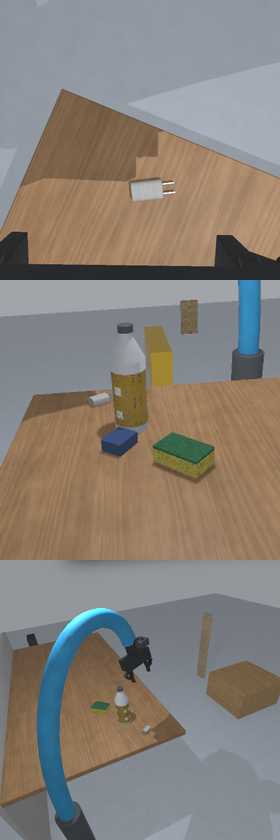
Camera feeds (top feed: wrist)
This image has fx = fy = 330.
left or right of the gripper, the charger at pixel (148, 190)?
right
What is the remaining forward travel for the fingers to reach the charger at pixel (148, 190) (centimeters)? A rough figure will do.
29 centimeters
